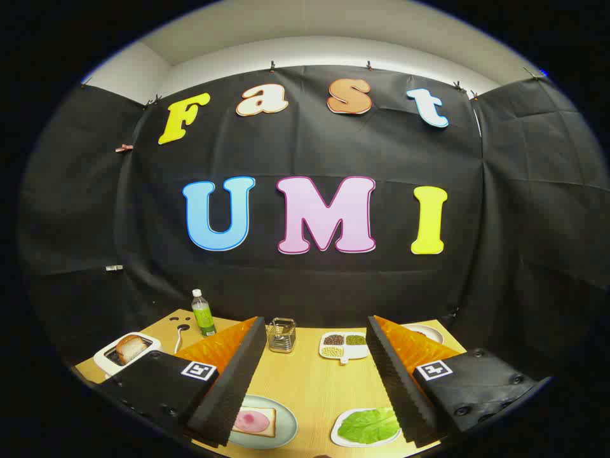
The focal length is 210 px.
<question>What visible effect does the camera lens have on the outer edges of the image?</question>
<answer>The wide-angle lens curves the scene and leaves dark, rounded borders around the image.</answer>
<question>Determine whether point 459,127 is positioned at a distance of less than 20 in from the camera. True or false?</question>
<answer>false</answer>
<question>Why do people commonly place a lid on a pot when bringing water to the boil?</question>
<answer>A lid retains heat and steam, so the water boils more quickly.</answer>
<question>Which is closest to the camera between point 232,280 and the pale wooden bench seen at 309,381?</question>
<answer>the pale wooden bench seen at 309,381</answer>
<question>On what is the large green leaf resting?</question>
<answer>On a white plate.</answer>
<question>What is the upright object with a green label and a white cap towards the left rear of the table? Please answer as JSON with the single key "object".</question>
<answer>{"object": "bottle"}</answer>
